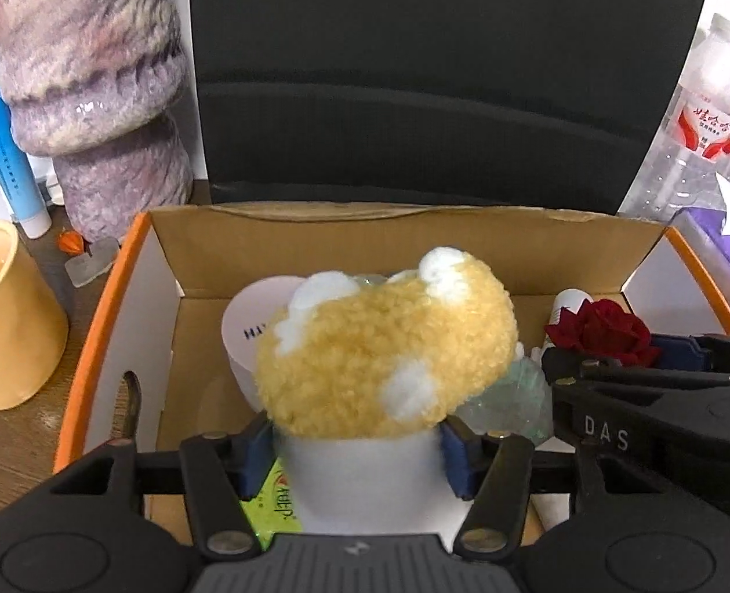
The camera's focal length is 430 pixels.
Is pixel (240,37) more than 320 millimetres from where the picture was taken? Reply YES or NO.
NO
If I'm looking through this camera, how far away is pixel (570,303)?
242 millimetres
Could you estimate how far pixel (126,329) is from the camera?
177 millimetres
